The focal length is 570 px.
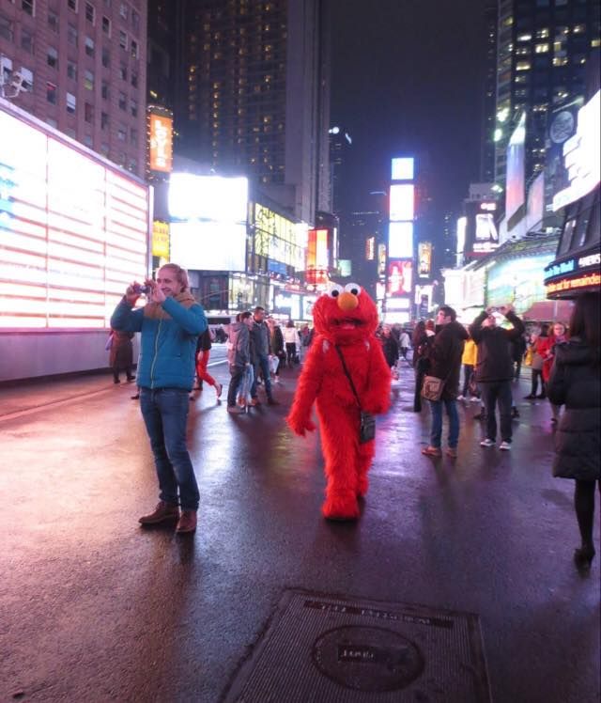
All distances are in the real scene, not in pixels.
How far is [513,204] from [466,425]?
5211 centimetres

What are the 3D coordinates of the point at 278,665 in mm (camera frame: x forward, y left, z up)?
(2566, 100, -1425)

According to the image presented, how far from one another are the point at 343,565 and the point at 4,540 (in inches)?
95.5

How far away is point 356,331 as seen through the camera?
195 inches

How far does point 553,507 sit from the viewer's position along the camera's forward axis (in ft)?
16.6

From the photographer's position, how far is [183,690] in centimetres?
239

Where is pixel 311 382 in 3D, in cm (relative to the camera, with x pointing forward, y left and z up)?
(493, -9, -27)

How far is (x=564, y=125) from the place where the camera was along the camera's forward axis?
35125 mm

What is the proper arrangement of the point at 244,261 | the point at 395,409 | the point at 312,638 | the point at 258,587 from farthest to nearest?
the point at 244,261
the point at 395,409
the point at 258,587
the point at 312,638

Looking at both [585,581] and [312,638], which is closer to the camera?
[312,638]

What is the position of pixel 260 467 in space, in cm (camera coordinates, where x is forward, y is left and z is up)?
(637, 45, -131)

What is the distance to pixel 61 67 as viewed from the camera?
156ft

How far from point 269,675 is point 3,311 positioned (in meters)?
11.7

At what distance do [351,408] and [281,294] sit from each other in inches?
2711

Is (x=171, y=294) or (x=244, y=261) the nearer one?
(x=171, y=294)

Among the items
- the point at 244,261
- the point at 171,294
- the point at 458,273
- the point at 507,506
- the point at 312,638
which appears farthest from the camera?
the point at 458,273

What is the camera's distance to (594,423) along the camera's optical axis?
3.48 metres

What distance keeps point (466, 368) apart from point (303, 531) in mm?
9643

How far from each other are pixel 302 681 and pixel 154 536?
2061 millimetres

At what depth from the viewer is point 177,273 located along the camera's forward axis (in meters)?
4.34

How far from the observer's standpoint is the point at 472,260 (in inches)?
2832

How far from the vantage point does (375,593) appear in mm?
3316
